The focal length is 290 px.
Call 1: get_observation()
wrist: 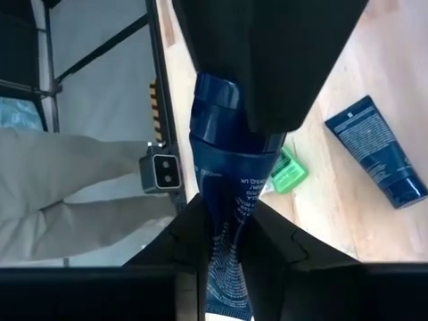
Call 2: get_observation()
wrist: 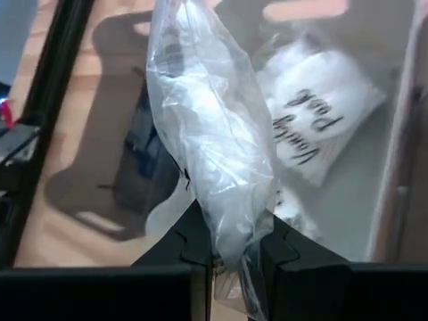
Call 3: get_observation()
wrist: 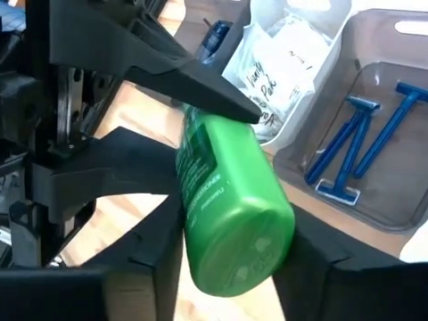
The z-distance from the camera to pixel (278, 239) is 0.08m.
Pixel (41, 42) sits 0.10m from the camera.
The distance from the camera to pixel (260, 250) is 0.08m.
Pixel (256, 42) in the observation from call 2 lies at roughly 0.24m from the camera.
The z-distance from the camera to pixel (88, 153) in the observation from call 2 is 0.39m.
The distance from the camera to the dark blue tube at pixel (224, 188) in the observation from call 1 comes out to 0.08m.
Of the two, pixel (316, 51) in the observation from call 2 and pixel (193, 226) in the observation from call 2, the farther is pixel (316, 51) in the observation from call 2.
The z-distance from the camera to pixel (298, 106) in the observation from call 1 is 0.06m.
